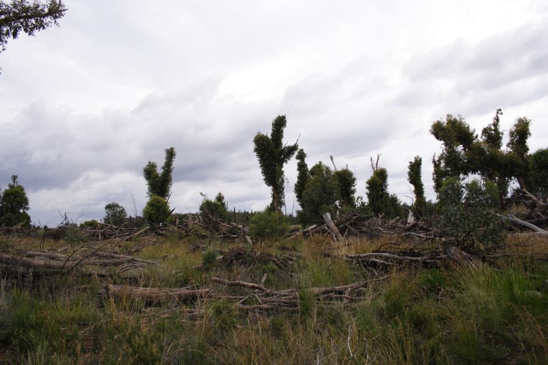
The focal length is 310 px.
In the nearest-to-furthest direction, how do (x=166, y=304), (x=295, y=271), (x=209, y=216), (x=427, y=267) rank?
(x=166, y=304) → (x=427, y=267) → (x=295, y=271) → (x=209, y=216)

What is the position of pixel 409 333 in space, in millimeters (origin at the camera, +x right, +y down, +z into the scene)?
(1407, 1571, 3195)

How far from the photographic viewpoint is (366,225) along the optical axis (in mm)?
12617

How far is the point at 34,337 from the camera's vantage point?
10.3ft

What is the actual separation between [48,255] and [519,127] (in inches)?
1556

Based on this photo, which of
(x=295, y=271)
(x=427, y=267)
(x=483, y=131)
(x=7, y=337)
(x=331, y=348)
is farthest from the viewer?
(x=483, y=131)

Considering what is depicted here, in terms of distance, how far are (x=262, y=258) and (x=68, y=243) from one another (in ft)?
32.5

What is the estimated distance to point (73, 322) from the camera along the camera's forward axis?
367 centimetres

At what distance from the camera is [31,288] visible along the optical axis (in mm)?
5086

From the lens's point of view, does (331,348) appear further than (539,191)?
No

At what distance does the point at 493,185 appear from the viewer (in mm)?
16844

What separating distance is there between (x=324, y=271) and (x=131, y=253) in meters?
6.31

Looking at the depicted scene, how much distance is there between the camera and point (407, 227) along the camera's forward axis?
35.1 feet

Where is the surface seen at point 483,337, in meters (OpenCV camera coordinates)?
(2.09, 1.55, 3.06)

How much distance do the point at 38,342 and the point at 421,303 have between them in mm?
4477

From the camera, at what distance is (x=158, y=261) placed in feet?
25.1

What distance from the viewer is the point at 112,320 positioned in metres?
3.51

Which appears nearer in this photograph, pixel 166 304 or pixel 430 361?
pixel 430 361

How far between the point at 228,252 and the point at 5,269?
13.6ft

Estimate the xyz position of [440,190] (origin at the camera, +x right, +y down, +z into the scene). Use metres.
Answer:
(3.92, 0.18, 7.25)

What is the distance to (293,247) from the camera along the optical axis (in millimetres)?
9789

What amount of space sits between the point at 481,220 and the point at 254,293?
14.3 feet

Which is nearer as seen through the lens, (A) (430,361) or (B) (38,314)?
(A) (430,361)
